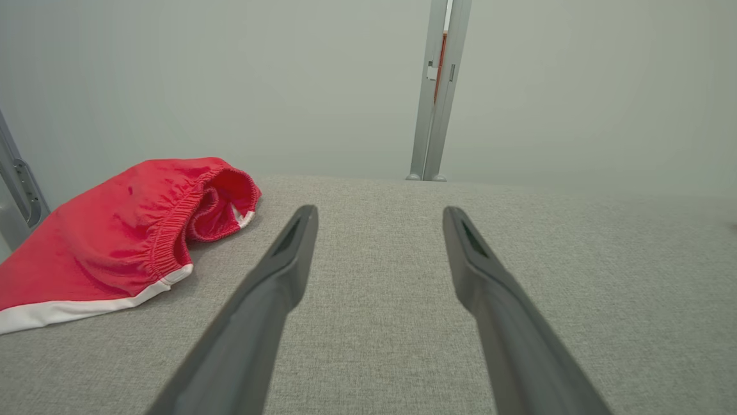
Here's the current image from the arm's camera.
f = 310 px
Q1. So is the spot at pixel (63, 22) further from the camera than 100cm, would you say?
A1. no

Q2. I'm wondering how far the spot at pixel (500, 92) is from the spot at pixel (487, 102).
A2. about 3cm

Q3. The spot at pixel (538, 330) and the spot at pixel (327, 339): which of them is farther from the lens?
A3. the spot at pixel (327, 339)

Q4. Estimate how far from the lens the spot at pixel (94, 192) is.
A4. about 33cm

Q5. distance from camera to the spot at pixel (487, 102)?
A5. about 70cm

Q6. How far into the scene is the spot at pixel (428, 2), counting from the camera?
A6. about 60cm

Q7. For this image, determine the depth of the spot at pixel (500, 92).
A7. about 69cm

